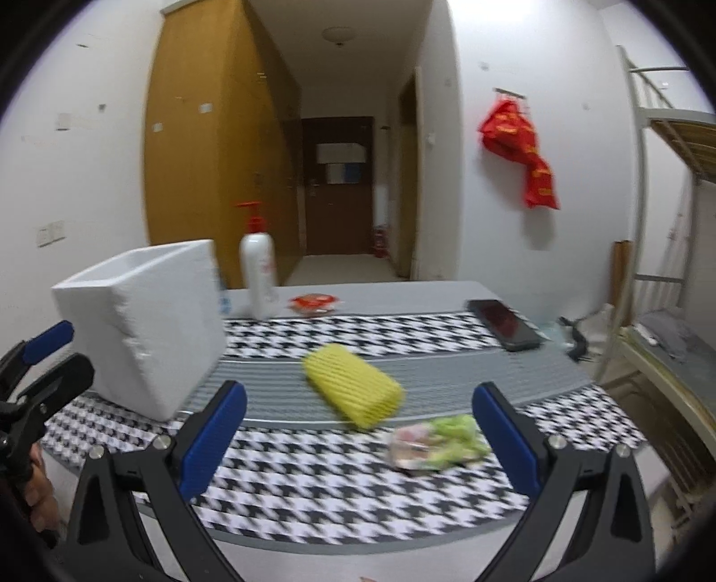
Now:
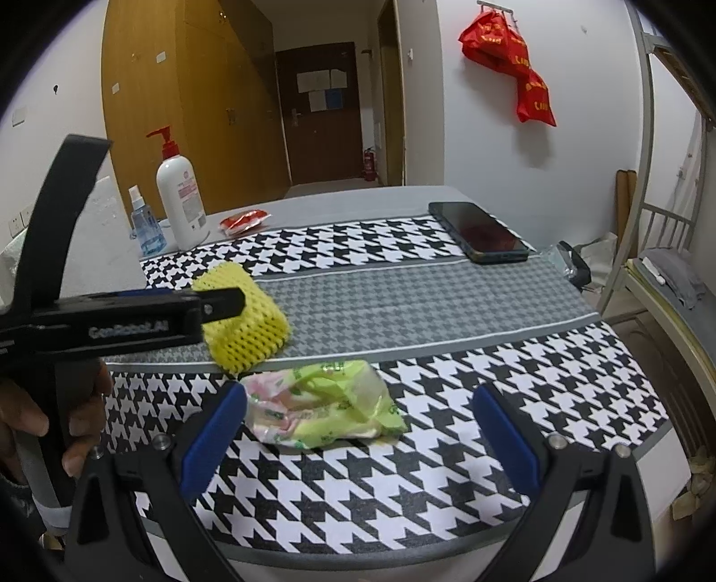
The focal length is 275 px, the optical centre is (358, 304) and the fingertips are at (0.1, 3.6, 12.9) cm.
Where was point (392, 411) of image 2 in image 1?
[482, 443]
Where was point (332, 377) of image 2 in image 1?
[455, 424]
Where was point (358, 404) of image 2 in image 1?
[469, 439]
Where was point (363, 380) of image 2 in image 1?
[471, 425]
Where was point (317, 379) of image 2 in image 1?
[448, 426]
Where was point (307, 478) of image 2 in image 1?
[437, 488]
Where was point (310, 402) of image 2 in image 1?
[439, 441]
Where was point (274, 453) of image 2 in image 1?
[409, 476]
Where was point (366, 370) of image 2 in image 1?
[470, 420]
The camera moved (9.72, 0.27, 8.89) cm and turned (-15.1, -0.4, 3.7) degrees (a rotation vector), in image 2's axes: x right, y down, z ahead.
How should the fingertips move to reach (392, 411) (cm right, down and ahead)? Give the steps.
Same point in image 1: (482, 443)
Lens distortion: too large to triangulate
Estimated depth ≈ 13.2 cm
Right of the camera ≈ 1.7 cm
Down from the camera ≈ 5.5 cm
Offset = (right, down, depth) − fingertips = (1.7, 5.5, 13.2) − (0.1, 3.6, 12.9) = (1.6, 1.9, 0.3) cm
Would closing now pinch that exact spot? no
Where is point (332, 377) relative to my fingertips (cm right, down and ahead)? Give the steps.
Same point in image 1: (455, 424)
Lens distortion: too large to triangulate
Estimated depth ≈ 12.6 cm
Right of the camera = (x − centre x) × depth ÷ focal length = (332 − 358) × 12.6 ÷ 275 = -1.2 cm
Down from the camera = (y − centre y) × depth ÷ focal length = (377 − 304) × 12.6 ÷ 275 = 3.3 cm
Offset = (right, down, depth) − fingertips = (-1.2, 3.3, 12.6) − (0.1, 3.6, 12.9) = (-1.3, -0.3, -0.3) cm
Would closing now pinch that exact spot? yes
